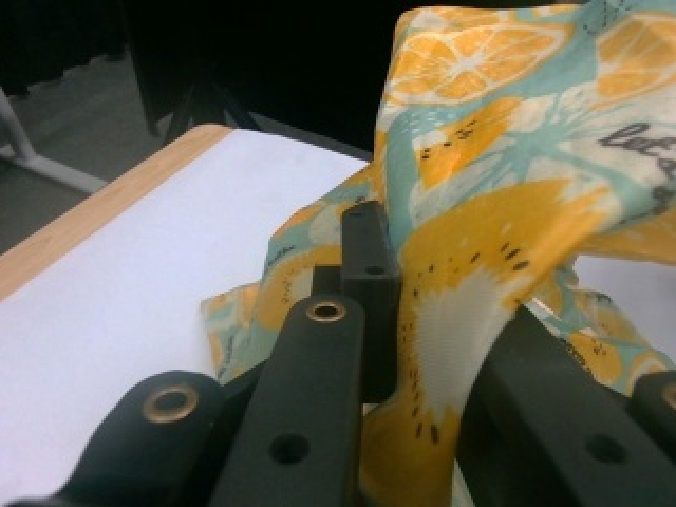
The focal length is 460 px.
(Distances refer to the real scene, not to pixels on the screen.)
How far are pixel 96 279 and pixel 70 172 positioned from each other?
1.39 m

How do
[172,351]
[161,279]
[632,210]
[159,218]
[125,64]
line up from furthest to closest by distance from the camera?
[125,64] → [159,218] → [161,279] → [172,351] → [632,210]

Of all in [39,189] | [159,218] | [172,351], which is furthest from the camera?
[39,189]

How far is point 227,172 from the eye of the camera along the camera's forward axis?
497 millimetres

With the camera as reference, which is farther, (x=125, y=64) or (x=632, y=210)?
(x=125, y=64)

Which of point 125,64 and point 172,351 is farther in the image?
point 125,64

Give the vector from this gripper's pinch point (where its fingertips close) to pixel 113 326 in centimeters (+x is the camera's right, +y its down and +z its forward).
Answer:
(-18.4, 4.9, 23.8)

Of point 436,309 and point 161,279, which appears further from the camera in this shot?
point 161,279

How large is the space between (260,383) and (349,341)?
15 mm

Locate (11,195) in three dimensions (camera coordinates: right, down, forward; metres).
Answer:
(-1.060, -0.189, 1.504)

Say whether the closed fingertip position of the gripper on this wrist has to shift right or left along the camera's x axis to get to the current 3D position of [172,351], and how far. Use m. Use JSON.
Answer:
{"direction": "left", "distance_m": 0.133}

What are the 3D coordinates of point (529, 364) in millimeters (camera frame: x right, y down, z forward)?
(28, 16, 67)

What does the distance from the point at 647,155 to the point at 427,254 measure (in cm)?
3.9

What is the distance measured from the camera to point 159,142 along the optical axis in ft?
5.67

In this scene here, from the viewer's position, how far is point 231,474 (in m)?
0.05

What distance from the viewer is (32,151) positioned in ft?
5.20

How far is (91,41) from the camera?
213.5 centimetres

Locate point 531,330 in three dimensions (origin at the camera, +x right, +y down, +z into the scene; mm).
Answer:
(33, 13, 76)

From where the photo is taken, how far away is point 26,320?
352 millimetres

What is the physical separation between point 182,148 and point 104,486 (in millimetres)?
551

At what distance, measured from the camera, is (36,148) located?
1.69m

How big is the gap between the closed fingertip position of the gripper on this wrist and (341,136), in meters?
1.32

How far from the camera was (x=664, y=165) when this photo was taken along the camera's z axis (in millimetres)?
68

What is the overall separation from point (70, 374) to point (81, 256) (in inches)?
4.85

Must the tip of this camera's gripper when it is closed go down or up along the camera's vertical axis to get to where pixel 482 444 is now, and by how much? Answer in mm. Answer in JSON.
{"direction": "down", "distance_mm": 22}

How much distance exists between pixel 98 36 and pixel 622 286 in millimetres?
2468

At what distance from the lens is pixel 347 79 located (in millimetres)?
1264
